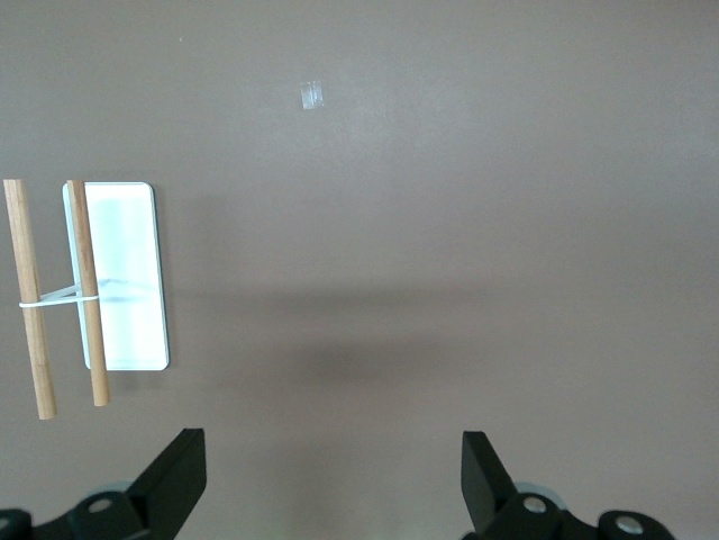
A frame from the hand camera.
**Question:** Can you tell me how I should move the hand, sideways, vertically and forward or back, to get to the wooden stick at pixel (x=16, y=197)?
[1] right 12.3 inches, then down 4.4 inches, then forward 9.8 inches [2] right 12.3 inches, then up 4.4 inches, then forward 9.8 inches [3] left 12.3 inches, then down 4.4 inches, then forward 9.8 inches [4] left 12.3 inches, then up 4.4 inches, then forward 9.8 inches
**Answer:** [4] left 12.3 inches, then up 4.4 inches, then forward 9.8 inches

